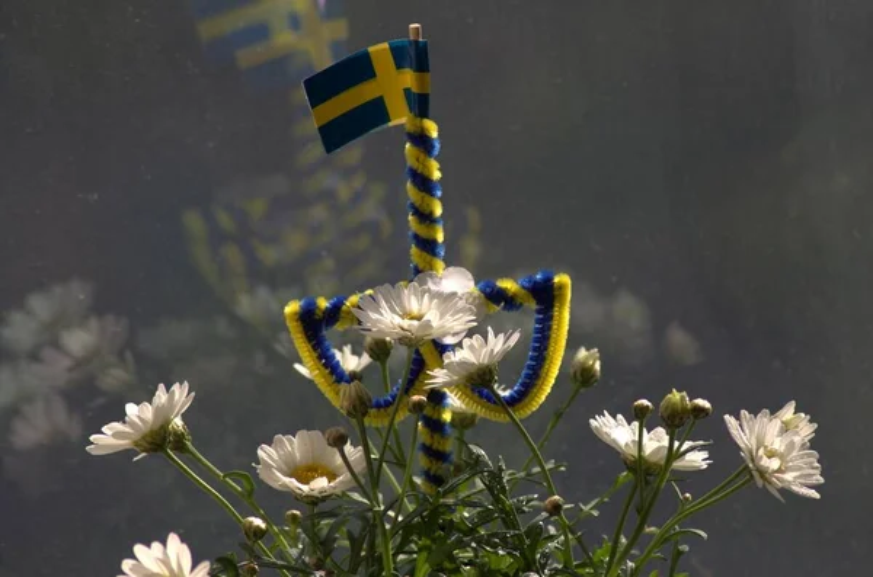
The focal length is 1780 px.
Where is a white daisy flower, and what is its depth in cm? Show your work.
Position in the image: (413, 314)
Edge pixels: (352, 310), (475, 320)
Size in the image = sqrt((475 - 352)^2 + (320 - 310)^2) = 123 px
Real size ≈ 3.8 cm
Depth = focal length * real size / size in the image = 1780 * 3.8 / 123 = 55.0 cm
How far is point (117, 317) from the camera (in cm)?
79.7
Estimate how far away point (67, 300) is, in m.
0.790
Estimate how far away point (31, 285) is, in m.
0.785
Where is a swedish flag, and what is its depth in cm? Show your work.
Position in the image: (370, 90)
Edge pixels: (315, 119), (427, 61)
Size in the image = sqrt((427 - 315)^2 + (119 - 61)^2) = 126 px
Real size ≈ 4.4 cm
Depth = focal length * real size / size in the image = 1780 * 4.4 / 126 = 62.2 cm
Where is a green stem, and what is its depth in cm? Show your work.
Position in the image: (546, 475)
Edge pixels: (492, 385), (575, 564)
Size in the image = sqrt((575 - 492)^2 + (564 - 385)^2) = 197 px
Real size ≈ 6.2 cm
Depth = focal length * real size / size in the image = 1780 * 6.2 / 197 = 56.0 cm
